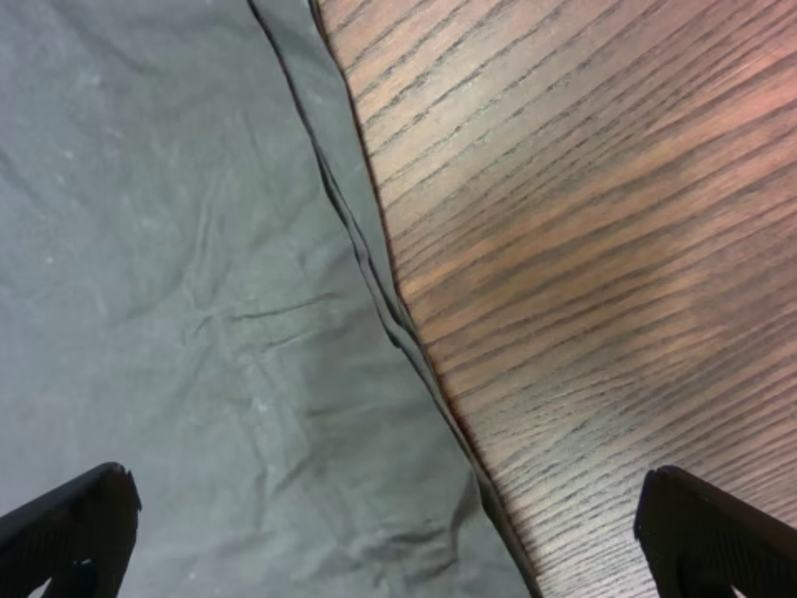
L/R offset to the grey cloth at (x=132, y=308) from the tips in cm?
left by 10.3 cm
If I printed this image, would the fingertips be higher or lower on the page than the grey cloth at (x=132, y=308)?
lower
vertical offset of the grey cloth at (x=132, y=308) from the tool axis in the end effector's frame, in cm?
down by 2.2 cm
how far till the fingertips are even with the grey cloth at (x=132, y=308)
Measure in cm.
12.1 cm
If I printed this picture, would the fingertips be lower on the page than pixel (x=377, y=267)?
yes
